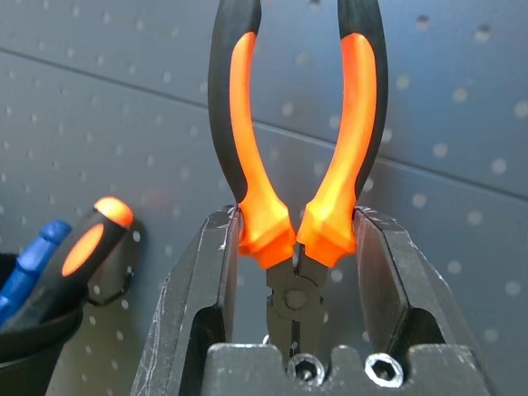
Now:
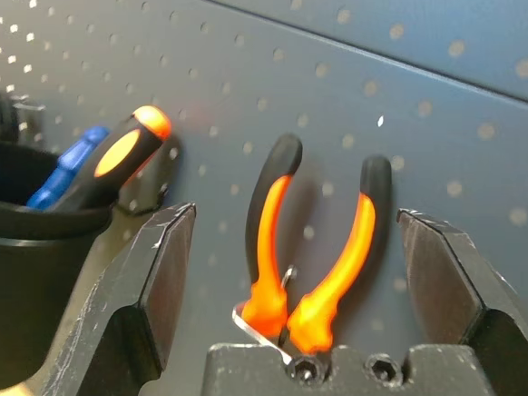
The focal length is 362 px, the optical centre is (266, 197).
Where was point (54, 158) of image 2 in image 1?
[11, 259]
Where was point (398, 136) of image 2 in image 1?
hidden
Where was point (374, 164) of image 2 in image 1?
hidden
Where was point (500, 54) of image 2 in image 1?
[420, 138]
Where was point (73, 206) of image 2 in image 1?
[41, 310]
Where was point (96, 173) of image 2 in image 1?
[64, 272]
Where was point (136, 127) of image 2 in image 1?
[100, 221]
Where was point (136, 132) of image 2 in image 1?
[100, 225]
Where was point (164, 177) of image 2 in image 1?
[128, 259]
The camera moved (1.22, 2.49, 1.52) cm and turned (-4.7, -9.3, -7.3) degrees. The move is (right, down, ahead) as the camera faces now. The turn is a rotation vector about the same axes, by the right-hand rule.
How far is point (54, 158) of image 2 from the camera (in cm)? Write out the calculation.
Same point in image 1: (11, 259)
Lens distortion: small
With the camera's turn undone = (11, 259) rotated by (4.7, 9.3, 7.3) degrees = (88, 198)
Parallax in y = 198 - 158 = 40 px
Pixels from centre = 198 - 197 = 1 px
Depth = (focal length · move down - pixels from centre · move ahead) / parallax = (362 · 2.49 - 1 · 1.52) / 40 = (901.38 - 1.52) / 40 = 899.86 / 40 = 22.5 cm
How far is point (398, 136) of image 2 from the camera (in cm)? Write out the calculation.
Same point in image 1: hidden, so can't triangulate
Depth by eye ≈ 15.7 cm
